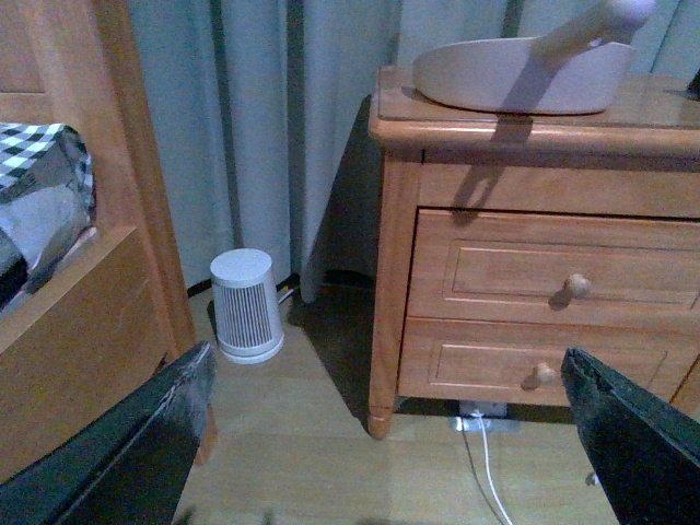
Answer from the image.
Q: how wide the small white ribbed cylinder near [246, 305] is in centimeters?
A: about 11.9 cm
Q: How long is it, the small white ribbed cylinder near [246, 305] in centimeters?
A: about 22.0 cm
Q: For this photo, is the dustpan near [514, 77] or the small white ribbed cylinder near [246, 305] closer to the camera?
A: the dustpan
